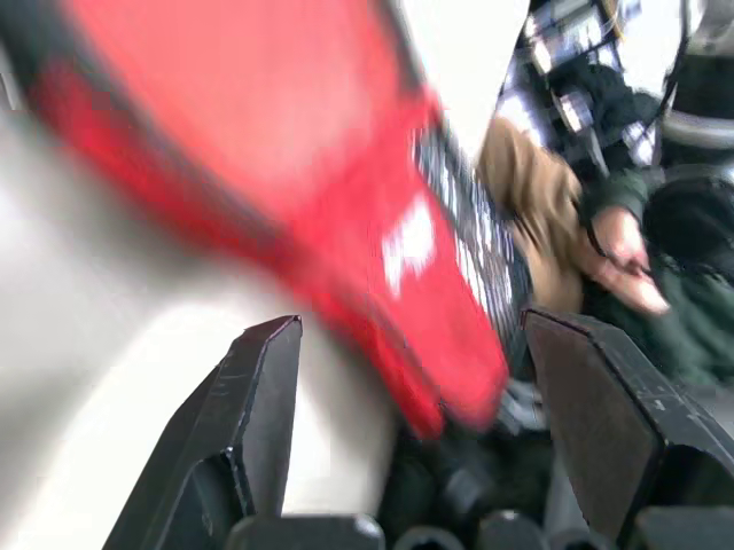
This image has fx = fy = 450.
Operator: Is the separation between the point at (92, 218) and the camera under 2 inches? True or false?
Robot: False.
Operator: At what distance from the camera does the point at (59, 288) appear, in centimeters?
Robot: About 12 centimeters.
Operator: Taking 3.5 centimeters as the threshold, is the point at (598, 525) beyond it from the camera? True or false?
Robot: True.
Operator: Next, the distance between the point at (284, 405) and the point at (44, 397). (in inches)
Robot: About 3 inches.
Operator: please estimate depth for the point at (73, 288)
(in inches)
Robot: About 5 inches.
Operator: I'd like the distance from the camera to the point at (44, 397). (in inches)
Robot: About 5 inches.
